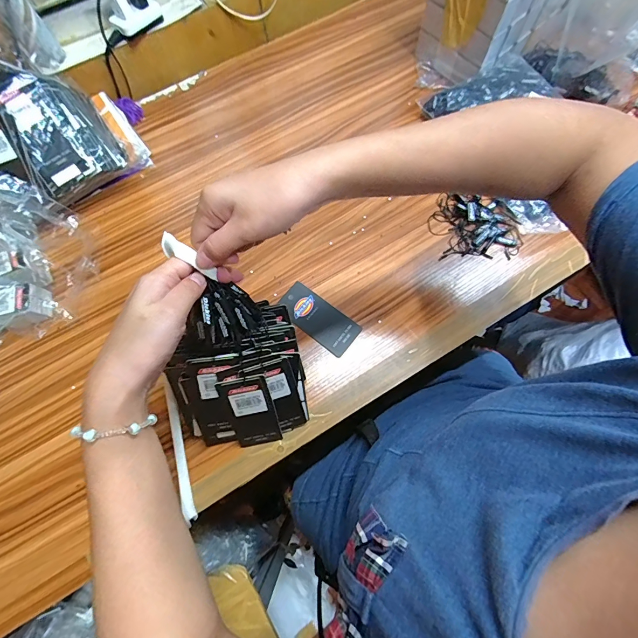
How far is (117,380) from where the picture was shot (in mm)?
235

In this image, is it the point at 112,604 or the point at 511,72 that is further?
the point at 511,72

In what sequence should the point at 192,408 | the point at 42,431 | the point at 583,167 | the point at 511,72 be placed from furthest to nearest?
the point at 511,72 → the point at 42,431 → the point at 192,408 → the point at 583,167

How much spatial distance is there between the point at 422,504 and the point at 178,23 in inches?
28.89

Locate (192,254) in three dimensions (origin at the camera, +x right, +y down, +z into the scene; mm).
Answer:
(-101, -52, 287)

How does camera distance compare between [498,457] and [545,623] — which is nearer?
[545,623]

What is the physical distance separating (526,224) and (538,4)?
33.1 cm

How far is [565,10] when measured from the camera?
1.902ft

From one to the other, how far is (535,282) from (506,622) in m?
0.409

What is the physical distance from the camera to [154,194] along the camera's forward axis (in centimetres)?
53.9

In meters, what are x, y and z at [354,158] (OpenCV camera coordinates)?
(0.024, -0.111, 0.246)

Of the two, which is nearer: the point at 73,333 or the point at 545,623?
the point at 545,623

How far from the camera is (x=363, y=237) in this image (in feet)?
1.647

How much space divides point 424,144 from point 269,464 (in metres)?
0.356

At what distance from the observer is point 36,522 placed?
39.6cm

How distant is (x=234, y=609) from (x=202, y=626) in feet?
0.468

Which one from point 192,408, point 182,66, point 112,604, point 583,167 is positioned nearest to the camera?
point 112,604

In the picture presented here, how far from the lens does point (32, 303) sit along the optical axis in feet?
1.452

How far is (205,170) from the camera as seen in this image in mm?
547

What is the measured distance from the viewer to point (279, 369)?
0.356 metres

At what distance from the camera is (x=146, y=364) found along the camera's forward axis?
242mm

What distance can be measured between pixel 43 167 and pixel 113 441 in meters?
0.417

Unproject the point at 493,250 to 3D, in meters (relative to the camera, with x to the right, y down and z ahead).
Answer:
(0.238, -0.093, 0.488)
